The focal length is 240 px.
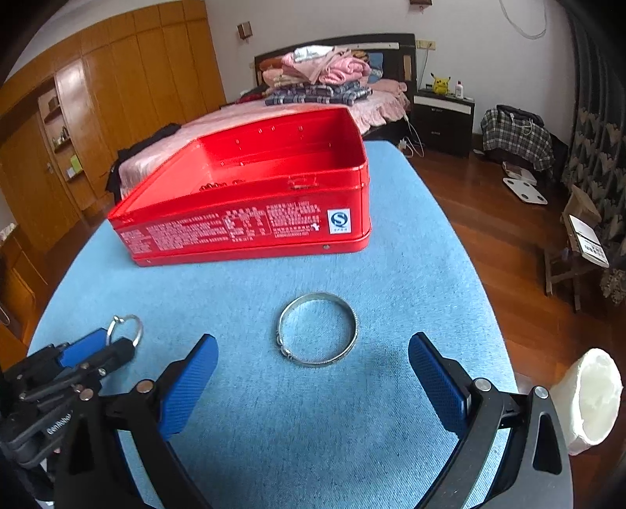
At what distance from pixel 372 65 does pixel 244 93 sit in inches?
55.72

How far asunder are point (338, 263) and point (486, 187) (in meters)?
1.504

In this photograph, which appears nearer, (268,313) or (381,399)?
(381,399)

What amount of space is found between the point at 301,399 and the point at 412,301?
3.46 inches

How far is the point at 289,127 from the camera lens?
0.304 metres

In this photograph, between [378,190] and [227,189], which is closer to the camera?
[227,189]

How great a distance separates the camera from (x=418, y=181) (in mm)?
246

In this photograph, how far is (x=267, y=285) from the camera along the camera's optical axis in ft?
0.553

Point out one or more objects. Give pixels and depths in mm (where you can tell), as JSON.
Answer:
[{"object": "wider bangle", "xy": [318, 329]}, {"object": "red tin", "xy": [250, 204], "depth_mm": 151}]

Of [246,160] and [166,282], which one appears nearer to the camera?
[166,282]

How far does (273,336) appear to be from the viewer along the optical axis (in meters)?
0.140

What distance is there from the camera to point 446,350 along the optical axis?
0.114m

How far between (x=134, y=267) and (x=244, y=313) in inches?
6.53

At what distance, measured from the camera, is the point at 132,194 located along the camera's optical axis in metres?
0.199

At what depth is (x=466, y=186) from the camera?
1.155 meters

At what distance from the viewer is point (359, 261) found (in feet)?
0.564

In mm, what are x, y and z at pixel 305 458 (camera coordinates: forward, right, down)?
(89, -4, 92)

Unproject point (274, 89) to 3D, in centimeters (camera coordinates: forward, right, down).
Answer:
(118.1, -24.1, -110.1)
